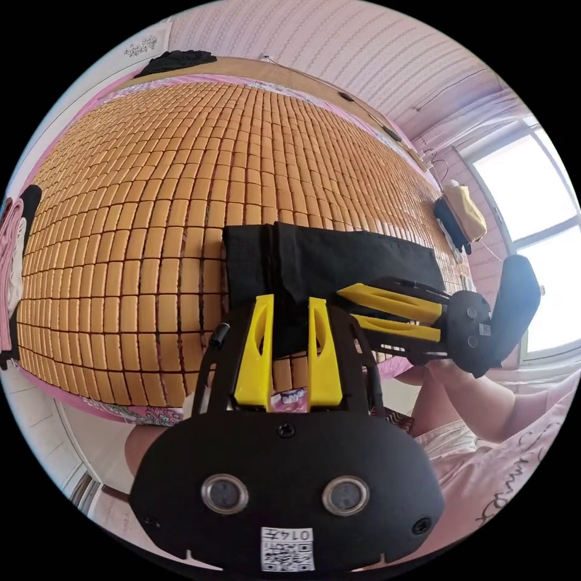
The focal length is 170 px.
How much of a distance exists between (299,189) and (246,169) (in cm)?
9.8

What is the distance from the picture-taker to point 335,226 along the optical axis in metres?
0.277

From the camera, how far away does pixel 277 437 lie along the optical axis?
0.043 metres

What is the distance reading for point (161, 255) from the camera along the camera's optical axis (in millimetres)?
162

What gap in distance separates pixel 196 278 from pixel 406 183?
81.0 centimetres

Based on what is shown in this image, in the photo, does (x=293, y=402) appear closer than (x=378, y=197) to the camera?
Yes

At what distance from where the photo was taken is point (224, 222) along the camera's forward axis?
0.655 ft

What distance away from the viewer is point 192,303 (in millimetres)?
170

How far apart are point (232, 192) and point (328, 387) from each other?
256mm

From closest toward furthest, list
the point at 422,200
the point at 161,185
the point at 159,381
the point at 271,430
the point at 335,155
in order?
the point at 271,430, the point at 159,381, the point at 161,185, the point at 335,155, the point at 422,200

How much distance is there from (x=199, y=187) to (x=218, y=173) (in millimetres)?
44

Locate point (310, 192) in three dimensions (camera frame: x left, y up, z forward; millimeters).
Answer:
(-33, 186, 274)

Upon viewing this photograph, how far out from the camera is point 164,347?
0.486 ft

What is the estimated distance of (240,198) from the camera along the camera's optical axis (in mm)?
213

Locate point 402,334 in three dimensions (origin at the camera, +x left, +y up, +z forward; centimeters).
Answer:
(-9.2, -3.2, 12.2)

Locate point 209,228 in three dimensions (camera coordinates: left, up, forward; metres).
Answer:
(0.104, 0.086, 0.191)

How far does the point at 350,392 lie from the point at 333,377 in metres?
0.010

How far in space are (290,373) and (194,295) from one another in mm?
148

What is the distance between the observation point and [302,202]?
0.258 metres

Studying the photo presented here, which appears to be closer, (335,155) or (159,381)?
(159,381)

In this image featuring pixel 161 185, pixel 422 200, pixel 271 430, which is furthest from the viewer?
pixel 422 200

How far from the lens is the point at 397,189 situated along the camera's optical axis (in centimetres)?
45.4

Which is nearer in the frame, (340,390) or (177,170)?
(340,390)
